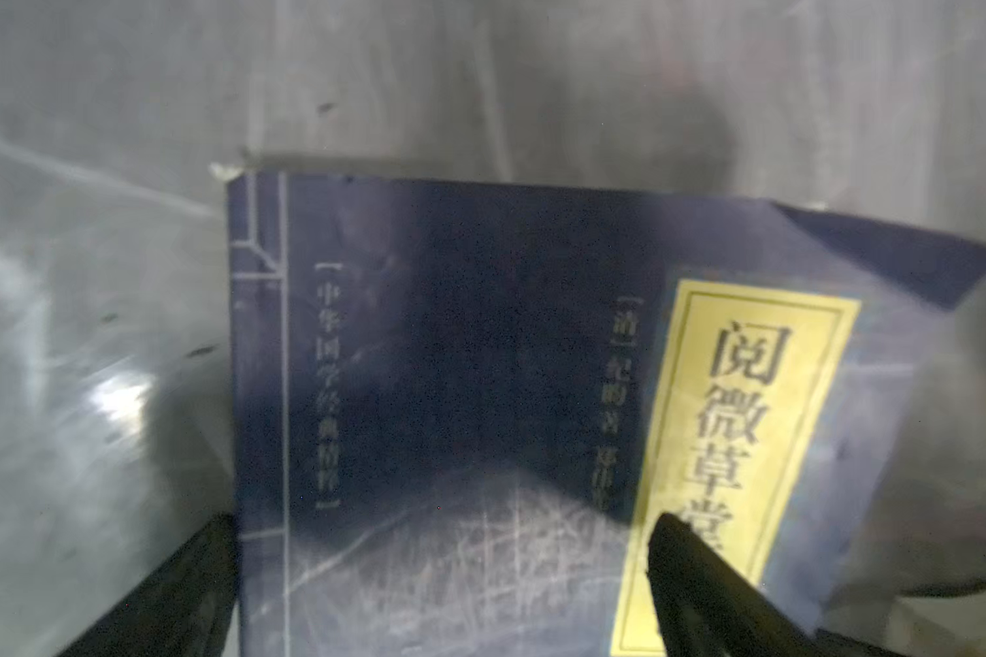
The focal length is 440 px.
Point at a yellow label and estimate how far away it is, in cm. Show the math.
Position in the image: (749, 410)
Edge pixels: (644, 459), (793, 490)
Size in pixels = sqrt((793 - 644)^2 + (490 - 459)^2) = 152 px
Actual size ≈ 3.3 cm
Depth = focal length * actual size / size in pixels = 440 * 3.3 / 152 = 9.6 cm
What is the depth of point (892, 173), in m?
0.123
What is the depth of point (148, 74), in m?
0.076
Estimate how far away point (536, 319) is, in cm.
8.2
